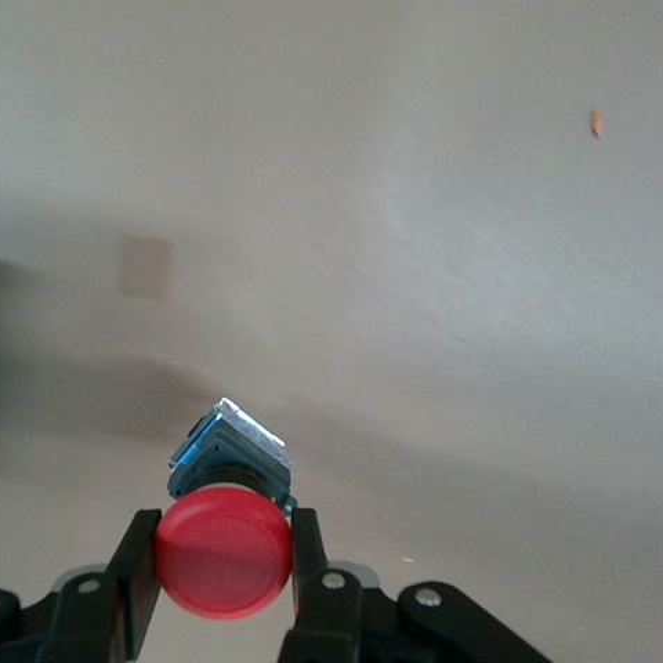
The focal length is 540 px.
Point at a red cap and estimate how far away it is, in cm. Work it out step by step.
Position in the image: (223, 553)
Edges: (223, 486), (223, 619)
Size in the image = 619 - 486 = 133 px
Real size ≈ 3.6 cm
Distance = focal length × real size / size in the image = 540 × 3.6 / 133 = 14.6 cm
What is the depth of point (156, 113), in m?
0.250
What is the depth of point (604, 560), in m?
0.301
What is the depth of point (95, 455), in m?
0.277
